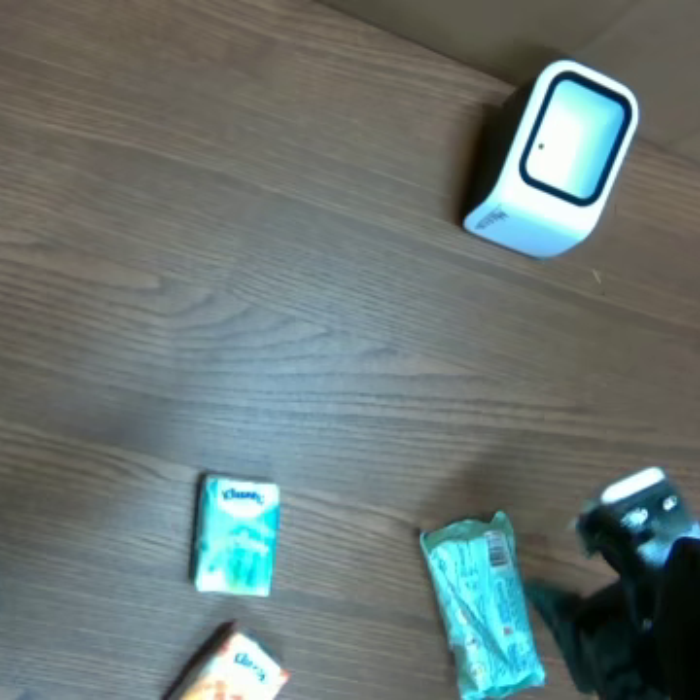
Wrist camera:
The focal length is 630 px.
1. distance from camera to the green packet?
roughly 0.454 m
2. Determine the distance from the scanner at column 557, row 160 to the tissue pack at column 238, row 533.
roughly 0.350 m
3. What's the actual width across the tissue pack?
roughly 0.057 m
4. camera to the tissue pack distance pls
roughly 0.417 m
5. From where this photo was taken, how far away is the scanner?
roughly 0.462 m
